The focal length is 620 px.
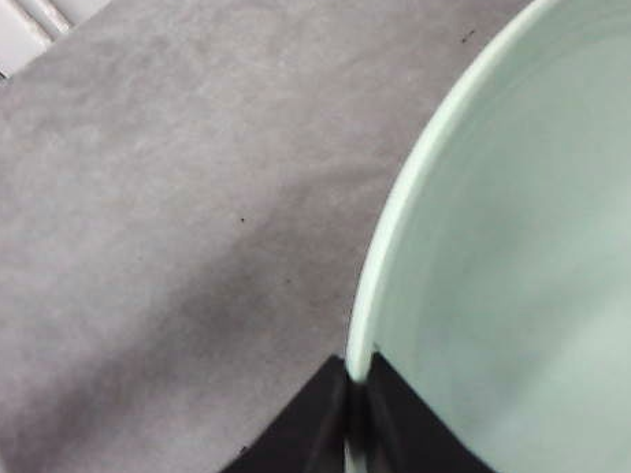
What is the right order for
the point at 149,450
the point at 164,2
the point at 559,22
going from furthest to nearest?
the point at 164,2, the point at 149,450, the point at 559,22

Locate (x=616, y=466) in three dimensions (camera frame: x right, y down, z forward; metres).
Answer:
(0.085, 0.065, 0.171)

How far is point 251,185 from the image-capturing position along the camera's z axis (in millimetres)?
518

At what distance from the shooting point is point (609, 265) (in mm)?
151

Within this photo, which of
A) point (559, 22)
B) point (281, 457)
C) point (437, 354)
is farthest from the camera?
point (437, 354)

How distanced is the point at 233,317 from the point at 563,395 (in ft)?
1.103

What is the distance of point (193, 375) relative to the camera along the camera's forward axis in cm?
45.9

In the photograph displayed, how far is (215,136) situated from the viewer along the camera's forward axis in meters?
0.553

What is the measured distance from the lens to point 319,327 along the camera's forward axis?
44.5 centimetres

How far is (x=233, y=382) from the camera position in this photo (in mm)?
447

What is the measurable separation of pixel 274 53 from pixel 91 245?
0.237m

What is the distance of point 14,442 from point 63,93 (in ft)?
1.104

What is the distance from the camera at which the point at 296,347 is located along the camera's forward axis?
44.4cm

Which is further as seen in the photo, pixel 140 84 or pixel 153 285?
pixel 140 84

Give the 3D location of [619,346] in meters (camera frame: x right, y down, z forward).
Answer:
(0.081, 0.029, 0.161)

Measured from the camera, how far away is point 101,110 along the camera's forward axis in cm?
60.9

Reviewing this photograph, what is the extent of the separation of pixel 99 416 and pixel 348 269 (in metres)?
0.212

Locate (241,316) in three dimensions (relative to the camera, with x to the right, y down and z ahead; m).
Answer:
(-0.055, 0.060, 0.468)

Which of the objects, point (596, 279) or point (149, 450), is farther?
point (149, 450)

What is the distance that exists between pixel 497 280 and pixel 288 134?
407 millimetres

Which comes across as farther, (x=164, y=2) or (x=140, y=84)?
(x=164, y=2)

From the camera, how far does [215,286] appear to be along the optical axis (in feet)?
1.596

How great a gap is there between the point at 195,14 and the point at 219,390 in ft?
1.263
